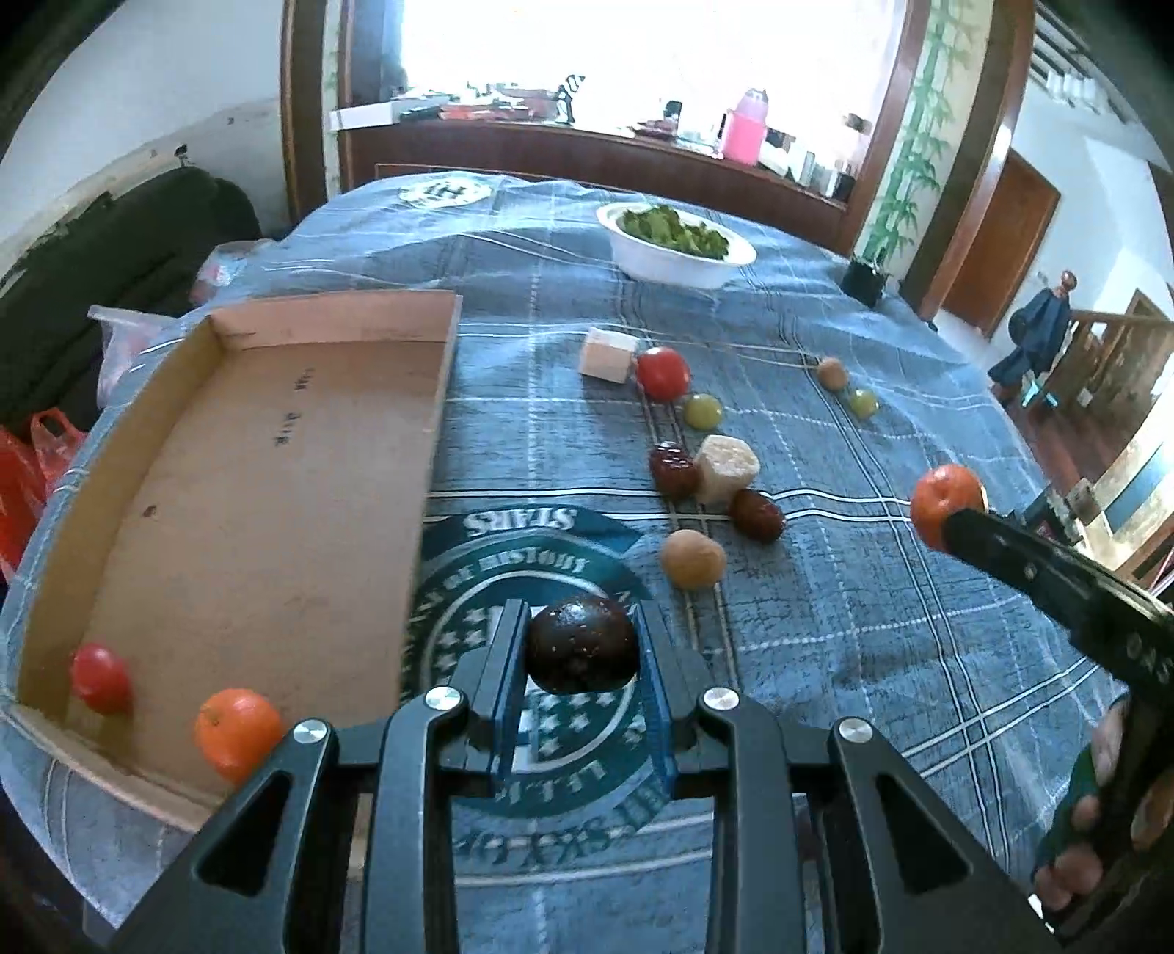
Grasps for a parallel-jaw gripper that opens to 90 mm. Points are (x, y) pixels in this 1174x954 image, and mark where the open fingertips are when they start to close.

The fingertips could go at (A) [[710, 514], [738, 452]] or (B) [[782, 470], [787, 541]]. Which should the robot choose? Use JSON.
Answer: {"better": "A", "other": "slips"}

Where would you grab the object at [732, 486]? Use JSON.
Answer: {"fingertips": [[692, 435], [707, 522]]}

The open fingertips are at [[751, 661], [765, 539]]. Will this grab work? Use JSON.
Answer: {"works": false, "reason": "misses"}

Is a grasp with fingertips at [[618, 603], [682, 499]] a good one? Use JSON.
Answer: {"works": false, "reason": "slips"}

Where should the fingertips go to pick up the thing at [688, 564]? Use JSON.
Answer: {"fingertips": [[604, 552], [762, 576]]}

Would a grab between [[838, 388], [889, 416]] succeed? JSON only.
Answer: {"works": true}

